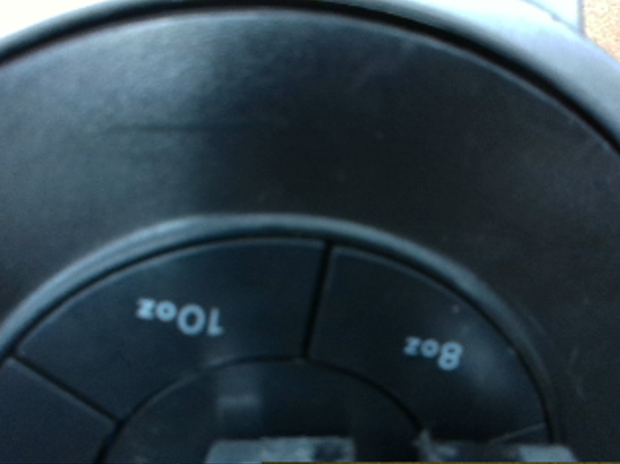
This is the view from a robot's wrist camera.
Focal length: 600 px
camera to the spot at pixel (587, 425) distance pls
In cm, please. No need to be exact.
7 centimetres.

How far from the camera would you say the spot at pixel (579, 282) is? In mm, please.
63 millimetres.

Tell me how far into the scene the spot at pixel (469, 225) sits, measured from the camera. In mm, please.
61 millimetres.

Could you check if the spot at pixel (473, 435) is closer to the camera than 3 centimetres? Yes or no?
No.

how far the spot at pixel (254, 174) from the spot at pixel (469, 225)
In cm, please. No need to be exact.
2 centimetres.

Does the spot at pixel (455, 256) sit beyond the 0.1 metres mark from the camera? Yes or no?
No.

